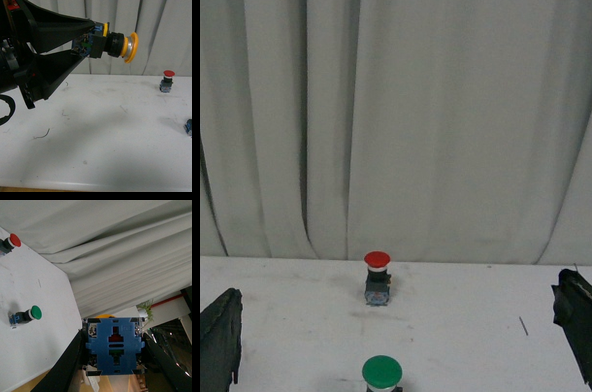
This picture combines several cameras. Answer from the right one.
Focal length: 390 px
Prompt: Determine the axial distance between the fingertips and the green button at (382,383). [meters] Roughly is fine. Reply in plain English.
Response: The forward distance from the fingertips along the approach axis to the green button at (382,383) is 0.14 m.

